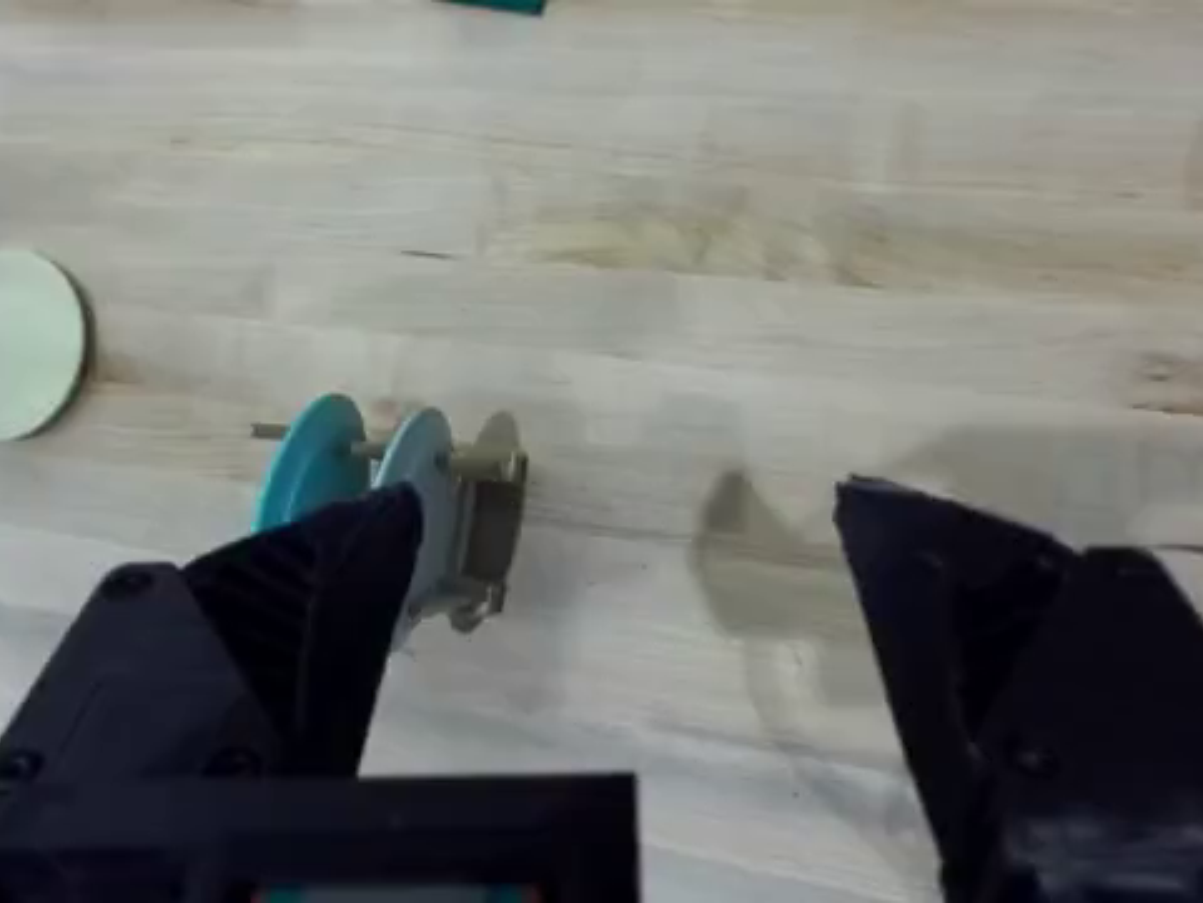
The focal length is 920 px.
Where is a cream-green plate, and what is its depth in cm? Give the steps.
Location: (6, 327)
Edge pixels: (8, 249), (8, 437)
Span in pixels = 437 - 249 = 188 px
Physical span ~ 11.6 cm
Depth = focal length * physical span / span in pixels = 920 * 11.6 / 188 = 56.8 cm
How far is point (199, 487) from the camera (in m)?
0.519
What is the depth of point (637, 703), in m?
0.452
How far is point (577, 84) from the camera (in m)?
0.481
